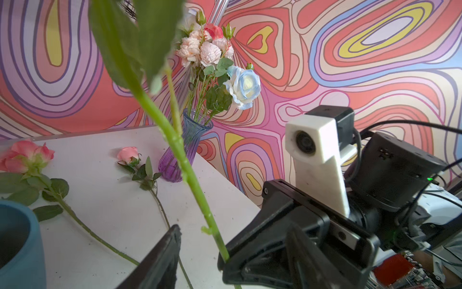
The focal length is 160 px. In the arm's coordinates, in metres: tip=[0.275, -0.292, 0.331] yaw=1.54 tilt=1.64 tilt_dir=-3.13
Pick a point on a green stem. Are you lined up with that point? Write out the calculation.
Green stem: pixel (55, 194)
Where the gripper would land, going straight down: below the image
Gap right in the image ≈ -0.240 m
Gap up in the image ≈ 0.203 m
Image right, in the arm's axes = (cos(yaw), sin(yaw)) = (cos(1.54), sin(1.54)) = (0.031, 1.000)
Image up, in the arm's axes = (-sin(yaw), cos(yaw)) = (-1.000, 0.031)
Move = gap right × image right + gap up × image up = -0.240 × (0.031, 1.000) + 0.203 × (-1.000, 0.031) = (-0.210, -0.234) m
Target = tip + move = (0.275, -0.292) + (-0.210, -0.234) = (0.065, -0.526) m
Length of the move = √((-0.210)² + (-0.234)²) = 0.314 m
Lined up (within 0.02 m)? 0.314 ≥ 0.02, so no
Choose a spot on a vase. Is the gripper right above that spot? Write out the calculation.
Vase: pixel (195, 129)
Where the gripper would land, going straight down: below the image
Gap right in the image ≈ -0.058 m
Gap up in the image ≈ 0.385 m
Image right, in the arm's axes = (cos(yaw), sin(yaw)) = (cos(1.54), sin(1.54)) = (0.031, 1.000)
Image up, in the arm's axes = (-sin(yaw), cos(yaw)) = (-1.000, 0.031)
Move = gap right × image right + gap up × image up = -0.058 × (0.031, 1.000) + 0.385 × (-1.000, 0.031) = (-0.387, -0.046) m
Target = tip + move = (0.275, -0.292) + (-0.387, -0.046) = (-0.112, -0.338) m
Length of the move = √((-0.387)² + (-0.046)²) = 0.390 m
Lined up (within 0.02 m)? 0.390 ≥ 0.02, so no
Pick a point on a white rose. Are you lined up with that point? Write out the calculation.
White rose: pixel (210, 52)
Where the gripper would land, going straight down: below the image
Gap right in the image ≈ -0.112 m
Gap up in the image ≈ 0.412 m
Image right, in the arm's axes = (cos(yaw), sin(yaw)) = (cos(1.54), sin(1.54)) = (0.031, 1.000)
Image up, in the arm's axes = (-sin(yaw), cos(yaw)) = (-1.000, 0.031)
Move = gap right × image right + gap up × image up = -0.112 × (0.031, 1.000) + 0.412 × (-1.000, 0.031) = (-0.415, -0.099) m
Target = tip + move = (0.275, -0.292) + (-0.415, -0.099) = (-0.140, -0.391) m
Length of the move = √((-0.415)² + (-0.099)²) = 0.427 m
Lined up (within 0.02 m)? 0.427 ≥ 0.02, so no
